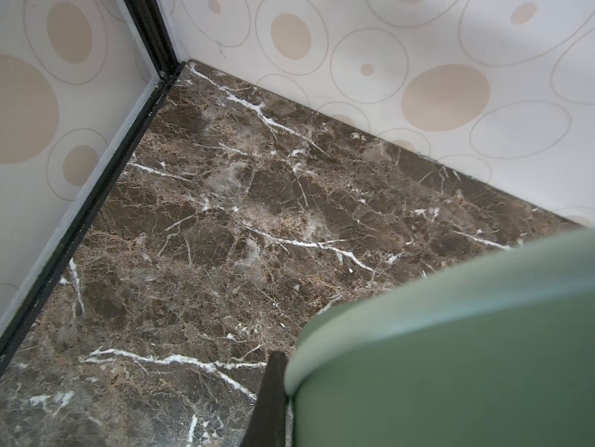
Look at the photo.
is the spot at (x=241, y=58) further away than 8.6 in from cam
Yes
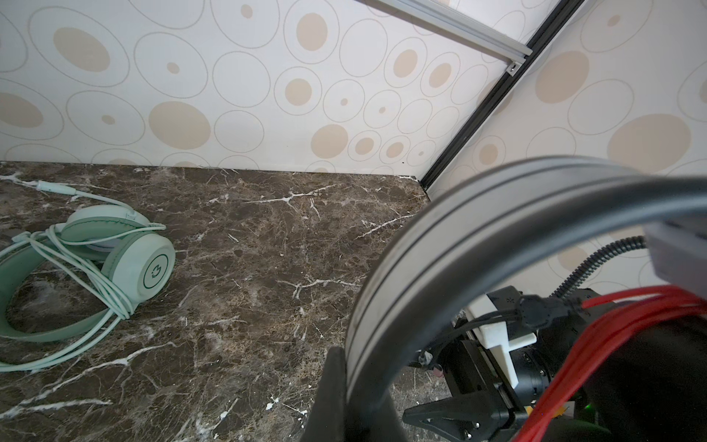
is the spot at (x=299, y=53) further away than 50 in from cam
No
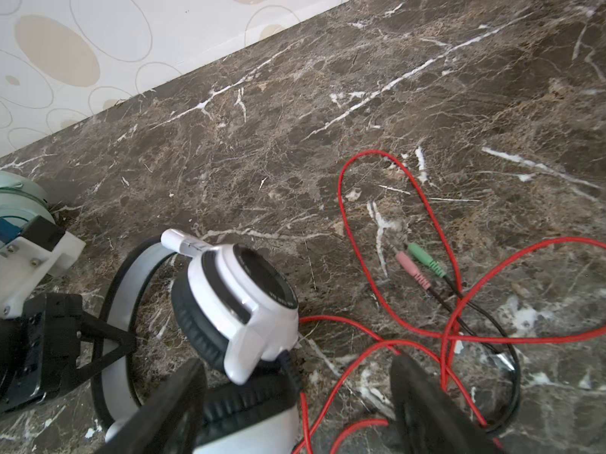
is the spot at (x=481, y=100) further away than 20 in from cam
No
